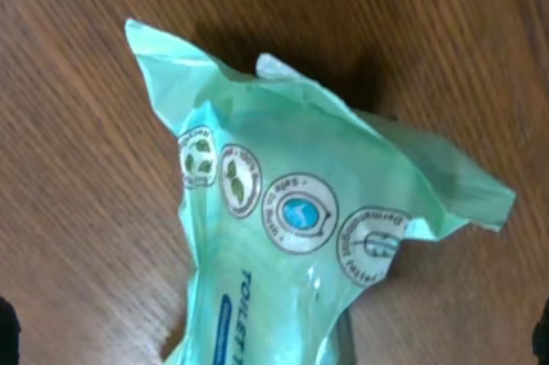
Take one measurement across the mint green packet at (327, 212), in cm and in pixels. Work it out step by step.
Actual span ≈ 6.8 cm
Edge pixels: (183, 225), (513, 196)
Span in pixels = √((513 − 183)² + (225 − 196)²) = 331 px
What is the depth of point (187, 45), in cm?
10.2
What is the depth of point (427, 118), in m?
0.14
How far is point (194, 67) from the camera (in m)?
0.10
